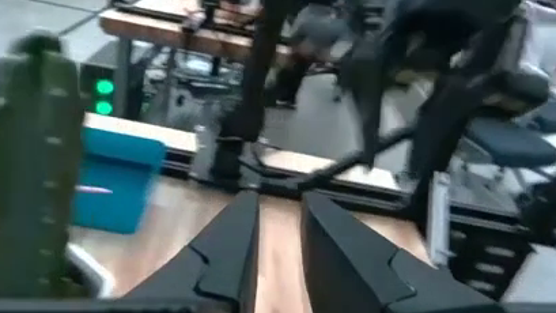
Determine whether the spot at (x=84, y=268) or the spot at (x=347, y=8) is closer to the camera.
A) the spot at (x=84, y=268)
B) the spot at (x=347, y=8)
A) the spot at (x=84, y=268)
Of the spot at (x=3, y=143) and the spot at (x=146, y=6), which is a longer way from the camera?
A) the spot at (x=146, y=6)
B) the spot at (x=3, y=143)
A) the spot at (x=146, y=6)
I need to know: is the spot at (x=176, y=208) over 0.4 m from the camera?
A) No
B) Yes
B) Yes
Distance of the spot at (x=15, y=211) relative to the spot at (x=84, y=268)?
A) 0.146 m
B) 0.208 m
A) 0.146 m
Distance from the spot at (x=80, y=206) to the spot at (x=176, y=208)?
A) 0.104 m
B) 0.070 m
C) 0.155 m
C) 0.155 m
